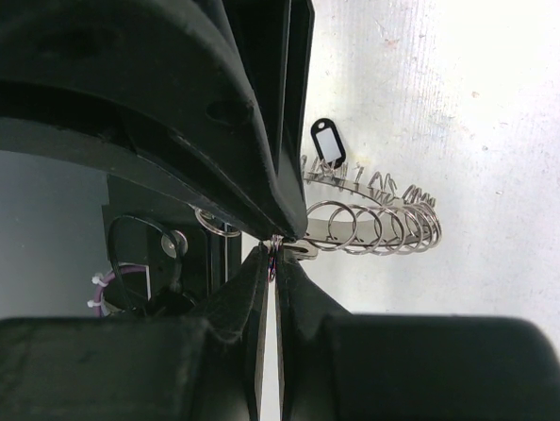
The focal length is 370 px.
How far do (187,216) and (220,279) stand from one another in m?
0.074

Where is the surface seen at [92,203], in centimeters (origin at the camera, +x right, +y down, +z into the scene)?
(-20.7, -0.8, 40.7)

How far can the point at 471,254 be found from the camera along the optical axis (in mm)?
318

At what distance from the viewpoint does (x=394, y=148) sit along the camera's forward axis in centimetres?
31.4

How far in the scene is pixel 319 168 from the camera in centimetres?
33.6

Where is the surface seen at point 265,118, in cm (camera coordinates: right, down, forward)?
(-0.4, -2.6, 10.6)

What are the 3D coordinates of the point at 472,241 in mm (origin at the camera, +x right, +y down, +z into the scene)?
(164, 26, 315)

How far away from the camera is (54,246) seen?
0.436 meters

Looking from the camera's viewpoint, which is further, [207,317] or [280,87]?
[280,87]

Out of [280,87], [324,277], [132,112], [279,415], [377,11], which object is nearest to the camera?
[132,112]

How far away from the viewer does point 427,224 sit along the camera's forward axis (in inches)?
7.38

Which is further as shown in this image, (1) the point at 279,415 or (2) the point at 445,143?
(1) the point at 279,415

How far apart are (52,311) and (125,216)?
195 mm

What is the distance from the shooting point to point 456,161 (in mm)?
304

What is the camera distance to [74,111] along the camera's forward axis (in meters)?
0.065

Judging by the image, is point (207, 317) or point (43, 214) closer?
point (207, 317)

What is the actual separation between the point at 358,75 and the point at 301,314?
0.888 feet

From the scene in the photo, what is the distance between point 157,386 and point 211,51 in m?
0.042

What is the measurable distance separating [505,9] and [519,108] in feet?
0.238

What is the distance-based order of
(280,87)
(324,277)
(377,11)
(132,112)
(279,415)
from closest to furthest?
(132,112) < (280,87) < (377,11) < (324,277) < (279,415)

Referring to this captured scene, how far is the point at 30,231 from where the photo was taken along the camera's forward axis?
440 millimetres

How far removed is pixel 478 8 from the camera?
0.903ft

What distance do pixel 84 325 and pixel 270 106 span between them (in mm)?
83
